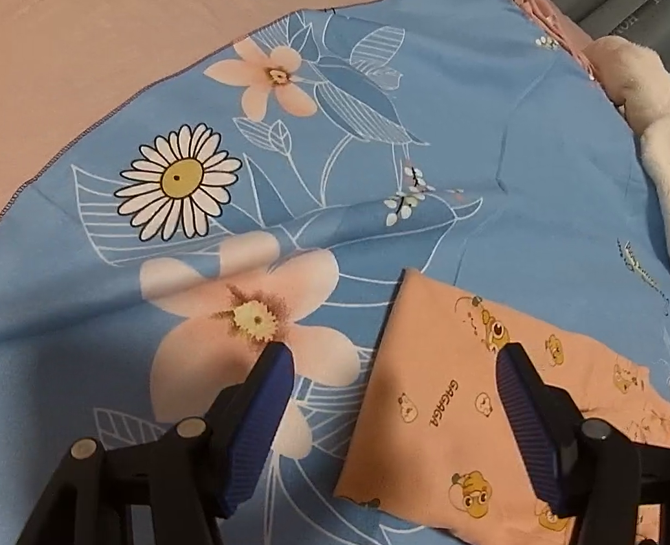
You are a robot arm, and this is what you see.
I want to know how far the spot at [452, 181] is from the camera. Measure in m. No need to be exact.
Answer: 0.29 metres
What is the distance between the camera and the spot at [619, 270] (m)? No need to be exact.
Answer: 0.38 metres
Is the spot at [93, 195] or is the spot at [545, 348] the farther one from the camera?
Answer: The spot at [545, 348]
